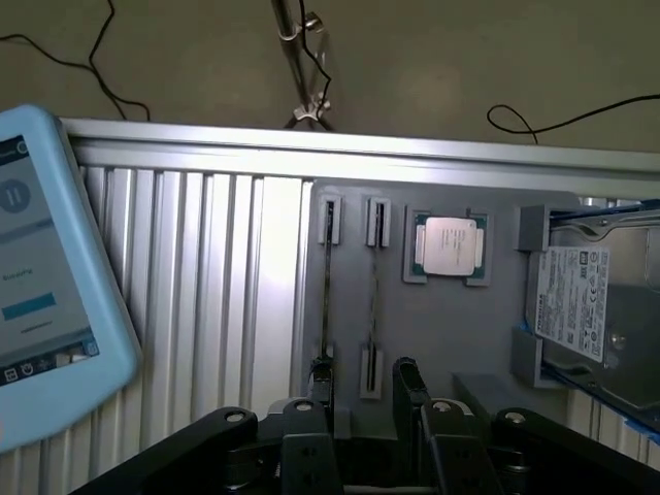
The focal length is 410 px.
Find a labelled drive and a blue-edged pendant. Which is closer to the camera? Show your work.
Labelled drive: pixel (571, 304), depth ≈ 24.3 cm
Blue-edged pendant: pixel (41, 277), depth ≈ 28.5 cm
Compare the depths: 24.3 < 28.5
Closer: labelled drive
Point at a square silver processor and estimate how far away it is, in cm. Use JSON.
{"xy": [449, 248], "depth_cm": 29.5}
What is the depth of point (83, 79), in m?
1.177
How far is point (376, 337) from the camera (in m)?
0.310
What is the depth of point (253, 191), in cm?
32.2
